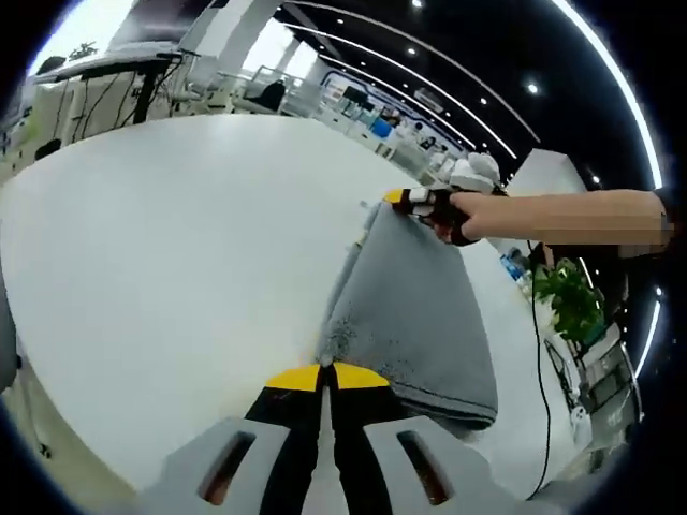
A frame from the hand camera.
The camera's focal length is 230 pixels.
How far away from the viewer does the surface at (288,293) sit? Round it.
around 16 cm
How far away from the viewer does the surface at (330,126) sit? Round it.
around 240 cm
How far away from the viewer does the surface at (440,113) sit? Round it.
around 478 cm
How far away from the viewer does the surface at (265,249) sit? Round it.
around 18 cm
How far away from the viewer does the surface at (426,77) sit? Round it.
around 350 cm
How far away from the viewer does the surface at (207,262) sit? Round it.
around 14 cm
